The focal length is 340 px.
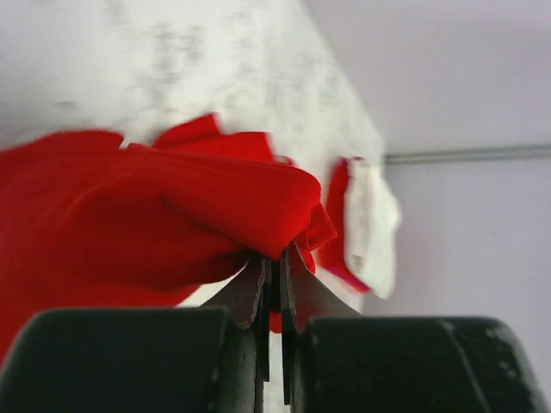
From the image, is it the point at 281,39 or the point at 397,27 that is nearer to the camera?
the point at 281,39

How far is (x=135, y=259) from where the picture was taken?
0.15 m

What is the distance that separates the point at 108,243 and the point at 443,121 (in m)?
0.84

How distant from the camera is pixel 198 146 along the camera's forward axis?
0.37 meters

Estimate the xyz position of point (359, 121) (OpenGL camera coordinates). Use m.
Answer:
(0.187, 0.204, -0.797)

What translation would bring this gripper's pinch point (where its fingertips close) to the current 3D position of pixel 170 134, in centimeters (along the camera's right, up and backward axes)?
(-11.4, 9.6, -20.7)

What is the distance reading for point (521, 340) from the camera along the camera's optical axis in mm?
705

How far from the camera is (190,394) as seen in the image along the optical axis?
0.096 ft

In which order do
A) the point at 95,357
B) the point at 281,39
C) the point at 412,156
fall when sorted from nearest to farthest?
the point at 95,357 < the point at 281,39 < the point at 412,156

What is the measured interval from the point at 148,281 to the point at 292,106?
46.3 cm

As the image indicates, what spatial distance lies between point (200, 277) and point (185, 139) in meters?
0.26

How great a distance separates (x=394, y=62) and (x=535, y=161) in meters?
0.45

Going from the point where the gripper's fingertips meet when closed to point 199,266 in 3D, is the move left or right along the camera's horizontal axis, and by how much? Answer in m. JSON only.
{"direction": "left", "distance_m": 0.033}

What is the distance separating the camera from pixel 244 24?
46.1 centimetres

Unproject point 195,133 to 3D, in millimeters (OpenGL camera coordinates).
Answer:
(-96, 84, -379)

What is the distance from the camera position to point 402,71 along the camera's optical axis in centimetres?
69.6

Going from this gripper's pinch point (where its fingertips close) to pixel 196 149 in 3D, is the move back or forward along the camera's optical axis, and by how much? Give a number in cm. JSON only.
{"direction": "forward", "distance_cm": 22.3}

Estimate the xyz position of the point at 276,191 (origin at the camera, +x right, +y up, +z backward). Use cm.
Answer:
(-0.1, 0.7, -14.2)

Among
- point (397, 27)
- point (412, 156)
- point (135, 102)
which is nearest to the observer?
point (135, 102)

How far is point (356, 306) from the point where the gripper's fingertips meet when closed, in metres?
0.72

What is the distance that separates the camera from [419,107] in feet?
2.58

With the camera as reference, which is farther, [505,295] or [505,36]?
[505,295]

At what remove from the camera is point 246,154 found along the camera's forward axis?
0.43 m

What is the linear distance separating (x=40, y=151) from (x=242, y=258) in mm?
191

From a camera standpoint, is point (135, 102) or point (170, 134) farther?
point (170, 134)

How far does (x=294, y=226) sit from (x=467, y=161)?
0.92m

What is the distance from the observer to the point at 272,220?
0.13 metres
